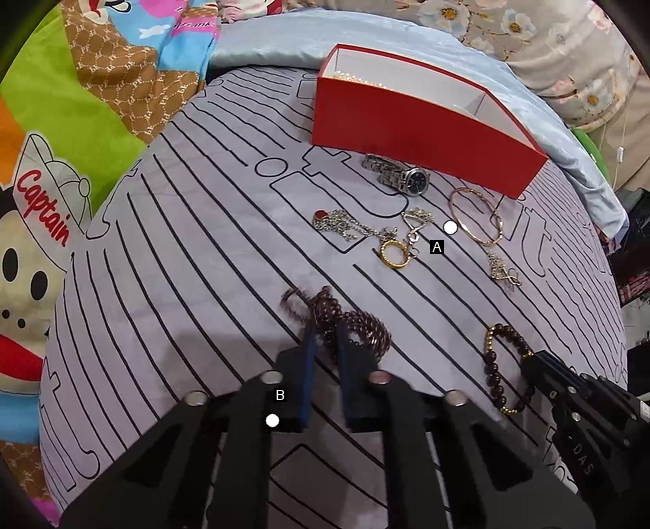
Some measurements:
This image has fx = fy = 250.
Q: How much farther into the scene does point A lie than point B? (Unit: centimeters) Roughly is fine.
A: 11 centimeters.
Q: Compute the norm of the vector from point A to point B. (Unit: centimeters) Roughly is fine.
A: 18 centimeters.
